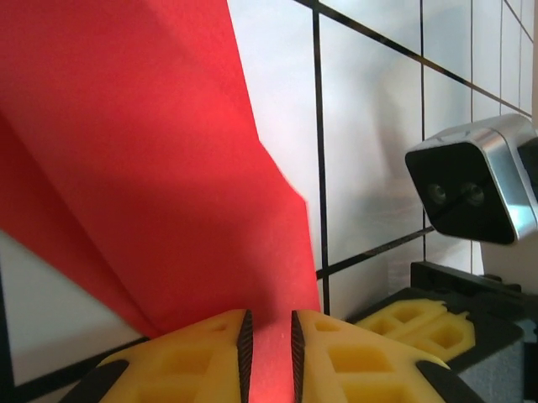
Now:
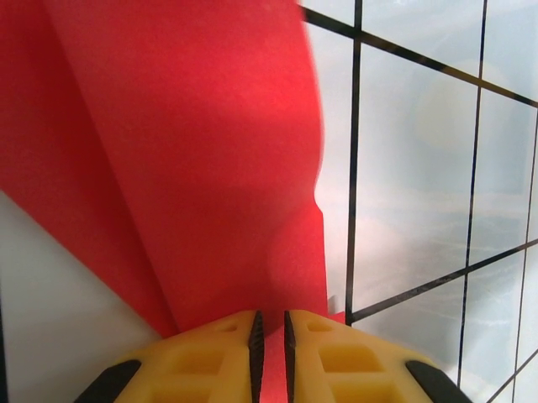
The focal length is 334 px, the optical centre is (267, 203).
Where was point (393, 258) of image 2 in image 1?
[360, 216]
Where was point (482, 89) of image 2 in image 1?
[425, 66]
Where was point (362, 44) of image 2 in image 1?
[320, 14]
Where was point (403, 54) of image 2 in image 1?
[356, 27]
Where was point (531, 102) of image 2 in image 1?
[465, 82]
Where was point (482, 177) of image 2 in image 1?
hidden
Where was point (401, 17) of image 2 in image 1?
out of view
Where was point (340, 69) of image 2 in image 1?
[302, 36]
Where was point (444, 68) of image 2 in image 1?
[391, 44]
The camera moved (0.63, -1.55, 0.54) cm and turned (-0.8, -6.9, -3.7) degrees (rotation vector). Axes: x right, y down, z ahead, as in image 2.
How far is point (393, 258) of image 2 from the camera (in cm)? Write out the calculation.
Same point in image 1: (360, 216)
Lens distortion: small
With the camera's turn undone = (360, 216) rotated by (0.8, 6.9, 3.7) degrees = (404, 219)
Disparity in y = 219 - 258 = -39 px
Pixels from centre = 219 - 203 = 16 px
Depth = (focal length × move down - pixels from centre × move ahead) / disparity = (334 × (-1.55) - 16 × 0.54) / (-39) = (-517.7 - 8.64) / (-39) = -526.34 / (-39) = 13.5 cm
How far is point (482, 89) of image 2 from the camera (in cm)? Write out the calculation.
Same point in image 1: (425, 66)
Lens distortion: small
With the camera's turn undone = (425, 66) rotated by (0.8, 6.9, 3.7) degrees = (488, 63)
Disparity in y = 63 - 89 = -26 px
Pixels from centre = 63 - 203 = -140 px
Depth = (focal length × move down - pixels from centre × move ahead) / disparity = (334 × (-1.55) - (-140) × 0.54) / (-26) = (-517.7 - (-75.6)) / (-26) = -442.1 / (-26) = 17.0 cm
